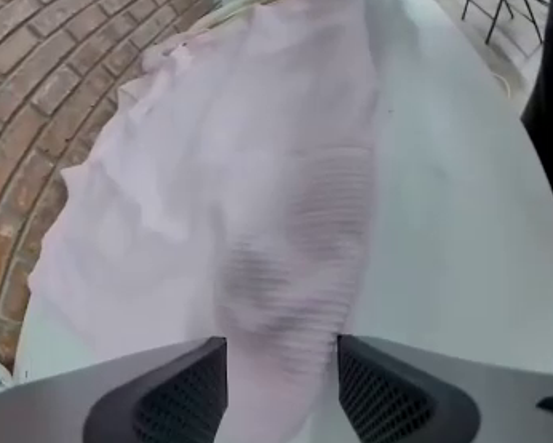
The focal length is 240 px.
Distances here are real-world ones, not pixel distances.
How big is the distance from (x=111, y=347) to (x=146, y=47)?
70.6 centimetres

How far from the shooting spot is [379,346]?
7.9cm

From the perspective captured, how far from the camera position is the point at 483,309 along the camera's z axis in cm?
8.8

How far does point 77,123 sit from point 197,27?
45.6cm

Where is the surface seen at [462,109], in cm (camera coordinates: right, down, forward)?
(13.3, -8.1, 13.8)

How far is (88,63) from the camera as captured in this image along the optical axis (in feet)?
1.287

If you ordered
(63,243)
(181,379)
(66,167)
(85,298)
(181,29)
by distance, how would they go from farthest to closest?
(181,29), (66,167), (63,243), (85,298), (181,379)

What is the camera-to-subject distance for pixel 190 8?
25.60 inches

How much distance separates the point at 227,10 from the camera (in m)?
0.555

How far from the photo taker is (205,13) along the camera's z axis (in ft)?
2.354

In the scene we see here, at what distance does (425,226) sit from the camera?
0.117 metres

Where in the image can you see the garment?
(282, 299)

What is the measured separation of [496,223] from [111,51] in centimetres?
72.5

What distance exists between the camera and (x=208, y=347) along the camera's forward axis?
0.085 meters

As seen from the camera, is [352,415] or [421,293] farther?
[421,293]

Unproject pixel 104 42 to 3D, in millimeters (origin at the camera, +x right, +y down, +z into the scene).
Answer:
(-400, -417, 416)

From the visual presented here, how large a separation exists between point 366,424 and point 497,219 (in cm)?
11.7

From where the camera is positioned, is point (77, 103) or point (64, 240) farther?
point (77, 103)
